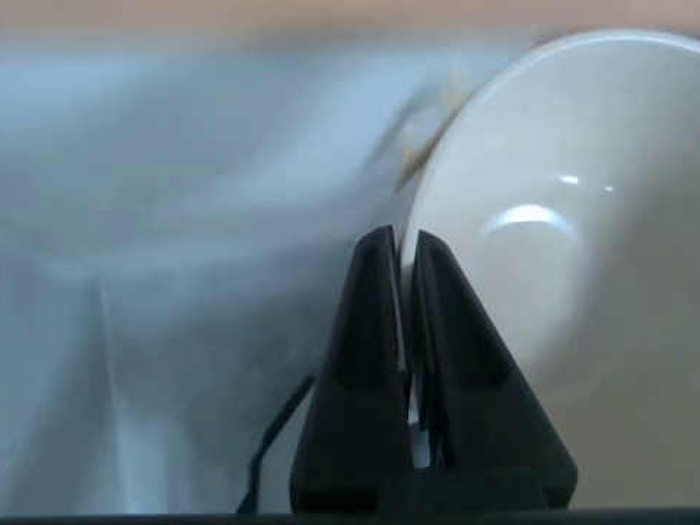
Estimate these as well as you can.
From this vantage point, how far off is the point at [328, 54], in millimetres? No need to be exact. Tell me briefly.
Looking through the camera, the point at [328, 54] is about 227 millimetres away.

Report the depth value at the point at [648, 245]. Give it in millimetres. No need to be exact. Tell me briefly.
The z-distance from the camera to the point at [648, 245] is 147 millimetres.

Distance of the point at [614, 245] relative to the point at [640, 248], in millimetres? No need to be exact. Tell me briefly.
Taking depth into account, the point at [640, 248] and the point at [614, 245] are 8 millimetres apart.

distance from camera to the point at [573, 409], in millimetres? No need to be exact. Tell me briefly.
The z-distance from the camera to the point at [573, 409] is 144 millimetres.

